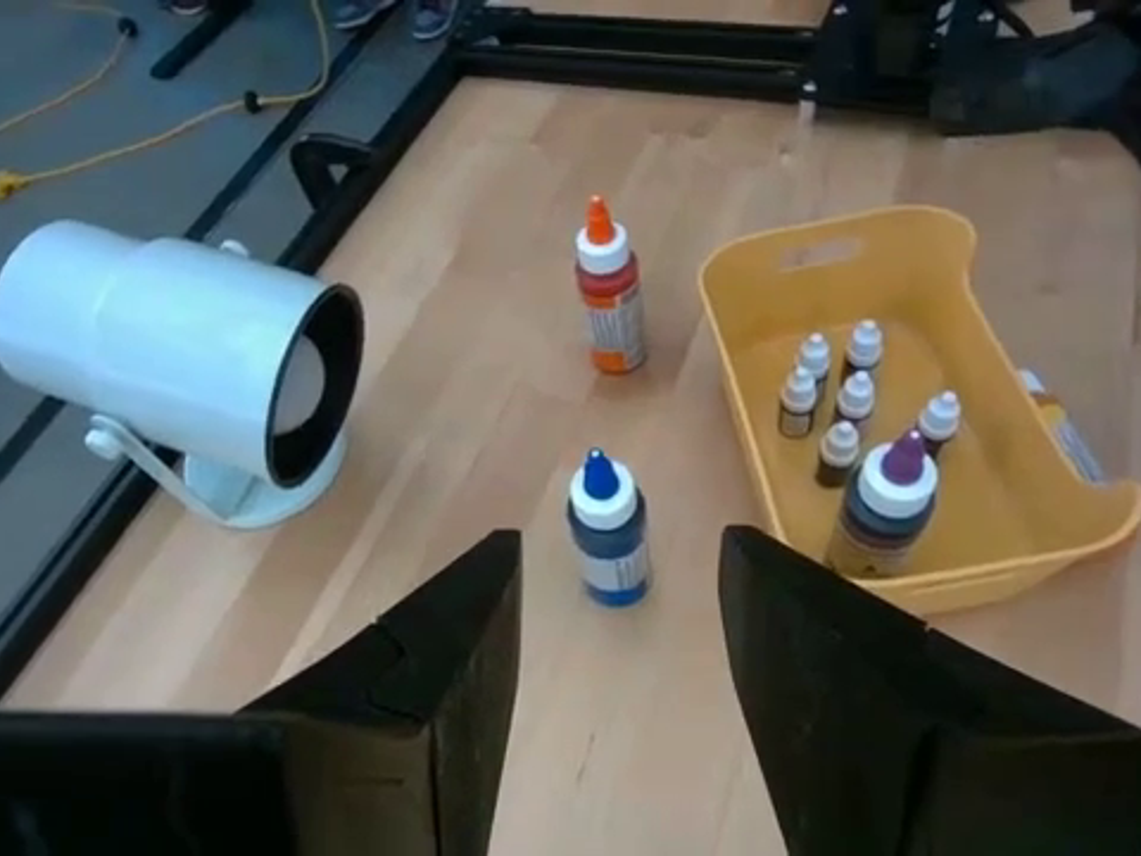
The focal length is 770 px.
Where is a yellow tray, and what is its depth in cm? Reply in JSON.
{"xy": [809, 277], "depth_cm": 41.8}
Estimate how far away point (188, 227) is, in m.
2.125
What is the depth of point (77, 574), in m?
0.449
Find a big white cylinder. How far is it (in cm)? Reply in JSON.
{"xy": [150, 329], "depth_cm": 34.7}
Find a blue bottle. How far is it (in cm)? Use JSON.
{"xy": [604, 510], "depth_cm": 31.8}
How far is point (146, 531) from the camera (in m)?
0.468
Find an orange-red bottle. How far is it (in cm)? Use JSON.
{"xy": [604, 257], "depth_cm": 40.6}
